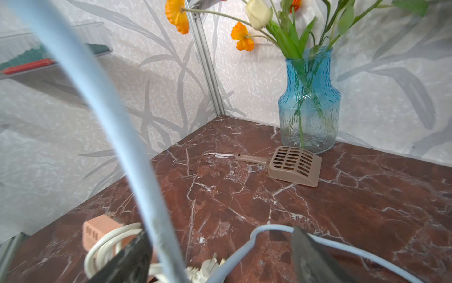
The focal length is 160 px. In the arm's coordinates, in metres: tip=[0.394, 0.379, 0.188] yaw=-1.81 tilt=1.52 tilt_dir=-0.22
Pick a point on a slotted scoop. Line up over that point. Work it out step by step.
Slotted scoop: at (292, 165)
Spot straight below the gripper: below the picture
Gap right in the picture ≈ 0.110 m
Gap up in the picture ≈ 0.208 m
Picture right, in the arm's axes = (cos(yaw), sin(yaw)) = (cos(-1.81), sin(-1.81)) = (-0.237, -0.972)
Picture up, in the arm's axes = (-sin(yaw), cos(yaw)) = (0.972, -0.237)
Move = gap right × picture right + gap up × picture up = 0.110 × (-0.237, -0.972) + 0.208 × (0.972, -0.237) = (0.176, -0.156) m
New position = tip + move = (0.394, 0.379) + (0.176, -0.156) = (0.570, 0.223) m
Length of the move = √(0.176² + (-0.156)²) = 0.235 m
Lined up before the move (within 0.02 m)? 0.235 ≥ 0.02, so no
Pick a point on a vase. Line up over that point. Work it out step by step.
Vase: at (309, 101)
Spot straight below the gripper: below the picture
Gap right in the picture ≈ 0.178 m
Gap up in the picture ≈ 0.279 m
Picture right, in the arm's axes = (cos(yaw), sin(yaw)) = (cos(-1.81), sin(-1.81)) = (-0.237, -0.972)
Picture up, in the arm's axes = (-sin(yaw), cos(yaw)) = (0.972, -0.237)
Move = gap right × picture right + gap up × picture up = 0.178 × (-0.237, -0.972) + 0.279 × (0.972, -0.237) = (0.229, -0.239) m
New position = tip + move = (0.394, 0.379) + (0.229, -0.239) = (0.623, 0.140) m
Length of the move = √(0.229² + (-0.239)²) = 0.331 m
Lined up before the move (within 0.02 m)? 0.331 ≥ 0.02, so no
